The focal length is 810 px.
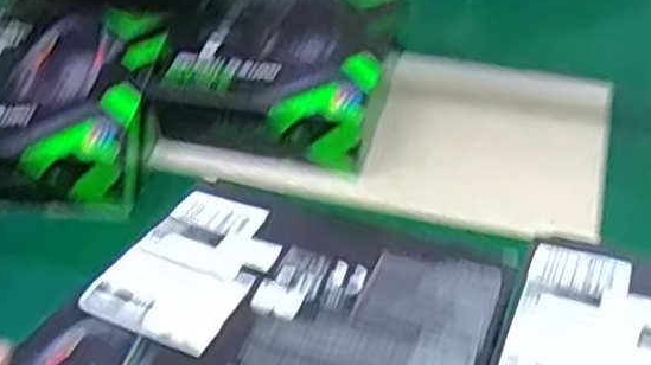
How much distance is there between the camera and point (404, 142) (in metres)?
0.603

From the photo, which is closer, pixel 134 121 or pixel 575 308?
pixel 575 308

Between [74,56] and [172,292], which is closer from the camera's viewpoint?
[172,292]

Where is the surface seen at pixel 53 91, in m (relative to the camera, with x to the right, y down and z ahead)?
(-0.194, -0.065, 0.575)

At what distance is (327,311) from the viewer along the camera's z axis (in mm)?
327

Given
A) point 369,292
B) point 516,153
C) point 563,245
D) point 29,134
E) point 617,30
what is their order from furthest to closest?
point 617,30
point 516,153
point 29,134
point 563,245
point 369,292

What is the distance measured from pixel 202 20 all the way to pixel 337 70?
0.409ft

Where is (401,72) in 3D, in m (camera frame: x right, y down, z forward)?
(0.062, -0.089, 0.665)

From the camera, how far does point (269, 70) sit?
58.9 cm

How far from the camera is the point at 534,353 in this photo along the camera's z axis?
307 mm

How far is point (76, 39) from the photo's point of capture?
0.619 metres

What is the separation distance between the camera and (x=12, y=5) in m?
0.657

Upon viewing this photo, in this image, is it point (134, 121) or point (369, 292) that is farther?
point (134, 121)

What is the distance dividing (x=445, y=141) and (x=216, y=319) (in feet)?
1.071

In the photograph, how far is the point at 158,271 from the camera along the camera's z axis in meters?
0.337

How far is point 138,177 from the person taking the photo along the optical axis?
0.573 m

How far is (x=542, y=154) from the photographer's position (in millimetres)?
592

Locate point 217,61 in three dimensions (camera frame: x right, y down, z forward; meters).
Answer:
(-0.080, -0.090, 0.597)

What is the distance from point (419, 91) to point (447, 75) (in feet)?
0.097

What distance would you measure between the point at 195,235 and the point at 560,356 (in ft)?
0.528

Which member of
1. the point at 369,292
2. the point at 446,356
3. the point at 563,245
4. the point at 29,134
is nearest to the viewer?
the point at 446,356

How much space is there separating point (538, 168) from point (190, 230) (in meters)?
0.305

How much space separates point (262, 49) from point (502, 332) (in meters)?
0.349
